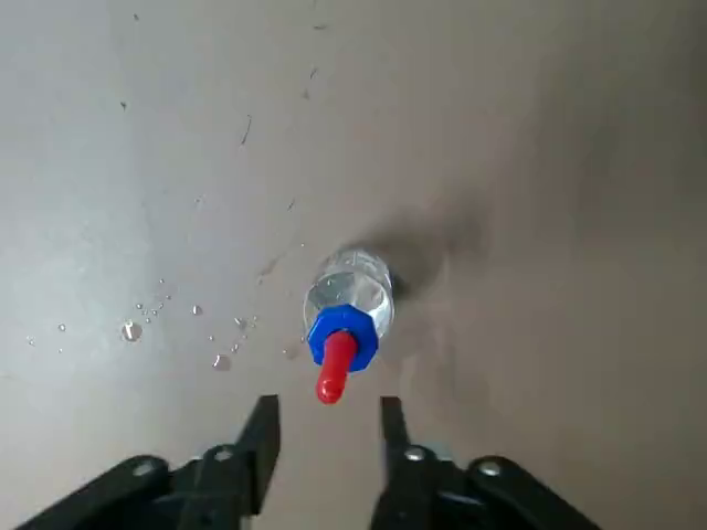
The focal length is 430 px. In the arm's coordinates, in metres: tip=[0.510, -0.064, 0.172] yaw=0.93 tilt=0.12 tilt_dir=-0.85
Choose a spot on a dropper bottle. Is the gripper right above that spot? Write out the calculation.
Dropper bottle: at (348, 310)
Where the gripper would land: (337, 376)
Gap right in the picture: about 0.004 m
Gap up in the picture: about 0.017 m
Picture right, in the arm's axes = (cos(yaw), sin(yaw)) = (cos(0.93), sin(0.93)) = (0.598, 0.802)
Picture up, in the arm's axes = (-sin(yaw), cos(yaw)) = (-0.802, 0.598)
Move = gap right * picture right + gap up * picture up = 0.004 * (0.598, 0.802) + 0.017 * (-0.802, 0.598) = (-0.011, 0.013) m
New position = tip + move = (0.510, -0.064) + (-0.011, 0.013) = (0.499, -0.051) m
Distance to move = sqrt((-0.011)^2 + 0.013^2) = 0.017 m
Lined up (within 0.02 m)? 0.017 < 0.02, so yes
